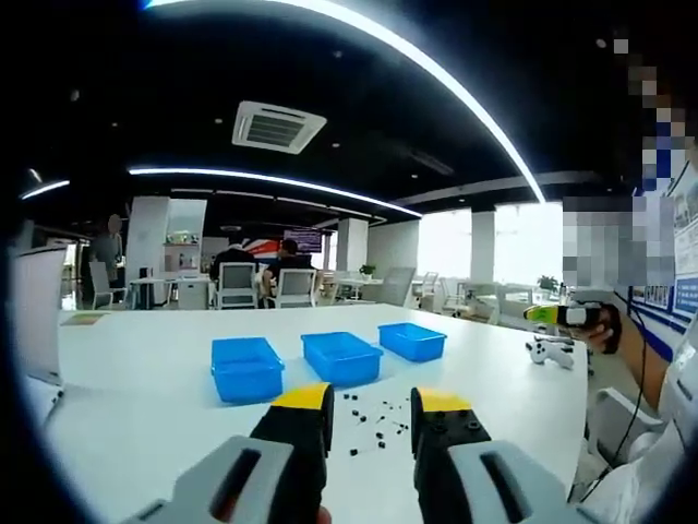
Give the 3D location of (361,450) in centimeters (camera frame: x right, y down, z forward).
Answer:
(-0.4, 20.2, 22.5)

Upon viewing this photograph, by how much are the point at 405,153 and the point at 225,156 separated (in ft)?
8.77

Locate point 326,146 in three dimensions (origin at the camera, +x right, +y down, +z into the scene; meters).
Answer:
(-0.531, -1.865, 2.759)

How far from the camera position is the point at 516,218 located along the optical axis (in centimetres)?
376.6

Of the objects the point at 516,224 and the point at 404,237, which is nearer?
the point at 516,224

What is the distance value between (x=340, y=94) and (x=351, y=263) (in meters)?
3.63

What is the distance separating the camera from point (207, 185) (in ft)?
11.69

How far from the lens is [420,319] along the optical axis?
1050 millimetres

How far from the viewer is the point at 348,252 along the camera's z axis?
5.00 meters

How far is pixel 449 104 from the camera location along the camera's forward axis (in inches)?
69.07

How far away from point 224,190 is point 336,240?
9.294ft

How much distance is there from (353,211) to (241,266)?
333.8cm

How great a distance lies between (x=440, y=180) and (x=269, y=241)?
3865 millimetres

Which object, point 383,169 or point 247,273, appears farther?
point 383,169

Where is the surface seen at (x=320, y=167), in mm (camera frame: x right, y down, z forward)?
(-735, -1870, 3390)

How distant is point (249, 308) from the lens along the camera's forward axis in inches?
96.97

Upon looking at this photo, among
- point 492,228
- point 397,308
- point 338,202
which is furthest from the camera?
point 338,202

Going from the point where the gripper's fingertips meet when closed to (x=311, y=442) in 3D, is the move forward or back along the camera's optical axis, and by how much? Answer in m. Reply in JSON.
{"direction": "back", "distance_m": 0.061}

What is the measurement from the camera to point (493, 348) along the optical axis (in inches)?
24.17

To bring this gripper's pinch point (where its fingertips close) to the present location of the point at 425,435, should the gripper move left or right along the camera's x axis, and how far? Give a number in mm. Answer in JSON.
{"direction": "right", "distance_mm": 24}

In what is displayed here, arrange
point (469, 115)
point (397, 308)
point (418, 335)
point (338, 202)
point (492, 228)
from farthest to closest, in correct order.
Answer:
1. point (338, 202)
2. point (492, 228)
3. point (469, 115)
4. point (397, 308)
5. point (418, 335)

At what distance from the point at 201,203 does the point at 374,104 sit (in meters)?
3.26

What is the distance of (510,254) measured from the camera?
3873 millimetres

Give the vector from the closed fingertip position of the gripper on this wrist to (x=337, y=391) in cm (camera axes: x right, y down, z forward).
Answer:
(-4.6, 14.2, 25.0)

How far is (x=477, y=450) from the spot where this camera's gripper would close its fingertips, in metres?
0.08

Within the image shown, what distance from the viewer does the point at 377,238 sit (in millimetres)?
5549

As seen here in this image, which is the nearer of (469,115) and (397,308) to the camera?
(397,308)
